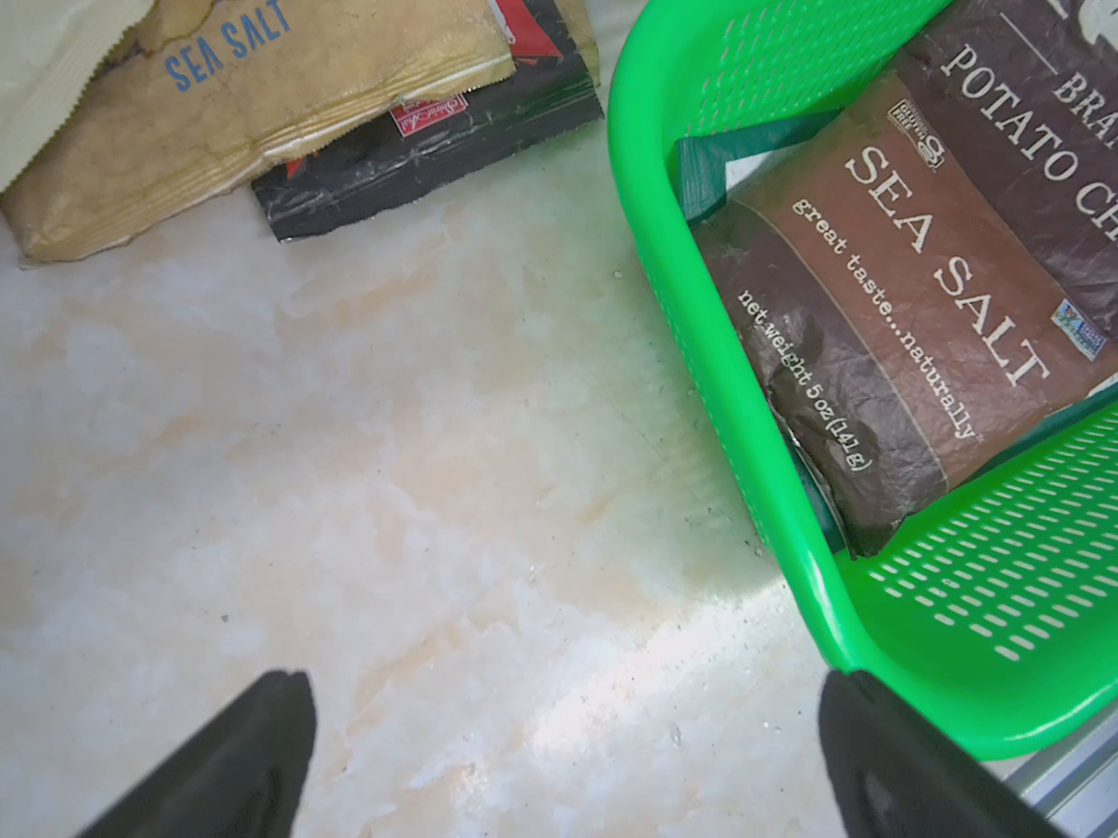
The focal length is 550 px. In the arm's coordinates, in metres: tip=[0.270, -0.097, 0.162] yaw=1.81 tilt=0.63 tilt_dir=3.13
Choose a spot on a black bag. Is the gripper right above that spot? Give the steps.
Black bag: at (425, 176)
Spot straight below the gripper: (487, 544)
Error right in the image ≈ -0.030 m
Error up in the image ≈ 0.148 m
Image right, in the arm's axes = (cos(yaw), sin(yaw)) = (cos(1.81), sin(1.81)) = (-0.237, 0.972)
Image up, in the arm's axes = (-sin(yaw), cos(yaw)) = (-0.972, -0.237)
Move = error right × image right + error up × image up = -0.030 × (-0.237, 0.972) + 0.148 × (-0.972, -0.237) = (-0.137, -0.064) m
New position = tip + move = (0.270, -0.097) + (-0.137, -0.064) = (0.133, -0.161) m
Distance to move = √((-0.137)² + (-0.064)²) = 0.151 m
Lined up (within 0.02 m)? 0.151 ≥ 0.02, so no
